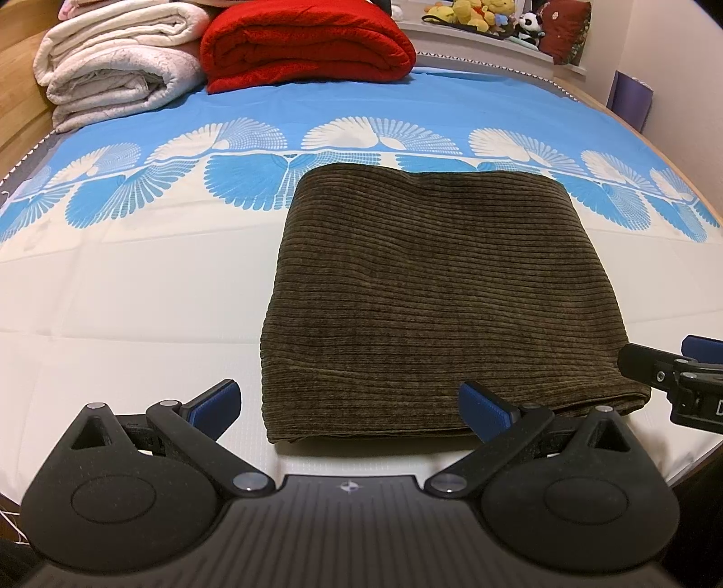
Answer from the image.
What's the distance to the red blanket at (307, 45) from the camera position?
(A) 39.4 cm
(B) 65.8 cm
B
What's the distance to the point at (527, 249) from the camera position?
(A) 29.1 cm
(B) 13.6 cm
A
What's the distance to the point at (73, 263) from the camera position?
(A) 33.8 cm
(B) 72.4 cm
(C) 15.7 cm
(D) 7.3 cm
A
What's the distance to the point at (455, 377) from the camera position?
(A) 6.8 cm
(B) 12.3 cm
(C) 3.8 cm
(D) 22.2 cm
D
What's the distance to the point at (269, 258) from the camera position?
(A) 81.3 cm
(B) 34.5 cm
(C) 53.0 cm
B
